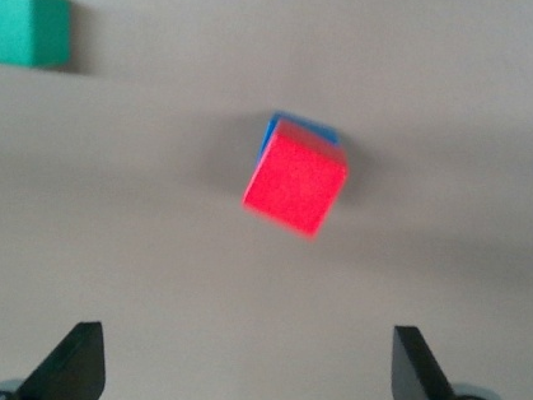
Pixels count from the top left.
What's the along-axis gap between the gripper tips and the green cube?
0.174m

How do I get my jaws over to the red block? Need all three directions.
right 0.018m; up 0.030m; forward 0.142m

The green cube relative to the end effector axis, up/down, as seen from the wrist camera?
up 0.127m

